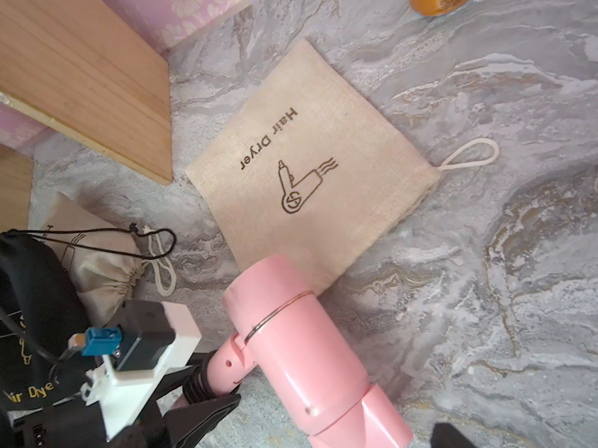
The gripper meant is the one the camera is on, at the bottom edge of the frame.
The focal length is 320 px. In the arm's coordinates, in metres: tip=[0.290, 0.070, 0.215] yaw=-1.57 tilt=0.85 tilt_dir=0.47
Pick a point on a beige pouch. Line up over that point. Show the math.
Beige pouch: at (308, 177)
Spot straight below the gripper: (382, 395)
Error right in the picture ≈ -0.074 m
Error up in the picture ≈ 0.198 m
Picture right, in the arm's axes = (cos(yaw), sin(yaw)) = (cos(-1.57), sin(-1.57)) = (0.001, -1.000)
Picture up, in the arm's axes = (-sin(yaw), cos(yaw)) = (1.000, 0.001)
Move = error right × picture right + error up × picture up = -0.074 × (0.001, -1.000) + 0.198 × (1.000, 0.001) = (0.198, 0.074) m
Goal = tip + move = (0.290, 0.070) + (0.198, 0.074) = (0.488, 0.144) m
Distance to move = √(0.198² + 0.074²) = 0.211 m
Lined up before moving (within 0.02 m)? 0.211 ≥ 0.02, so no
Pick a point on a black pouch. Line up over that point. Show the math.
Black pouch: at (9, 260)
Spot straight below the gripper: (382, 395)
Error right in the picture ≈ -0.388 m
Error up in the picture ≈ 0.116 m
Picture right, in the arm's axes = (cos(yaw), sin(yaw)) = (cos(-1.57), sin(-1.57)) = (0.001, -1.000)
Picture up, in the arm's axes = (-sin(yaw), cos(yaw)) = (1.000, 0.001)
Move = error right × picture right + error up × picture up = -0.388 × (0.001, -1.000) + 0.116 × (1.000, 0.001) = (0.116, 0.388) m
Goal = tip + move = (0.290, 0.070) + (0.116, 0.388) = (0.406, 0.458) m
Distance to move = √(0.116² + 0.388²) = 0.405 m
Lined up before moving (within 0.02 m)? 0.405 ≥ 0.02, so no
